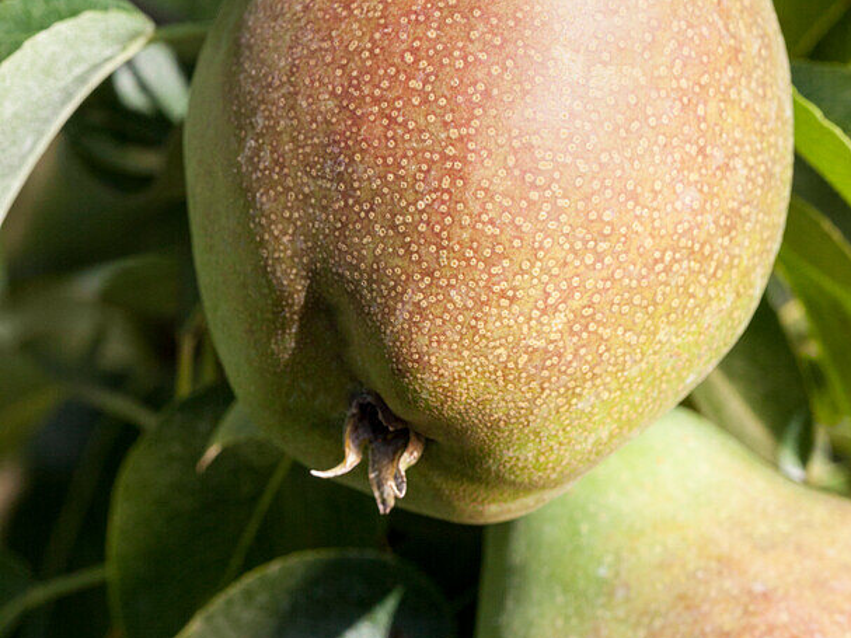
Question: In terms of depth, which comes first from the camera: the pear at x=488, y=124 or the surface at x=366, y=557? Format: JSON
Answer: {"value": "pear at x=488, y=124"}

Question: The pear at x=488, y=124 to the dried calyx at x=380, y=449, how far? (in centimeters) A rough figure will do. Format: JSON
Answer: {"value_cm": 4}

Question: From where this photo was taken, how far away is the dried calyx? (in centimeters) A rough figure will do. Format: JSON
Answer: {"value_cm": 25}

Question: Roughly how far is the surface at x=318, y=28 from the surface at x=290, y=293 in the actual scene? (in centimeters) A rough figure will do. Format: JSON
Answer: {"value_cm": 3}

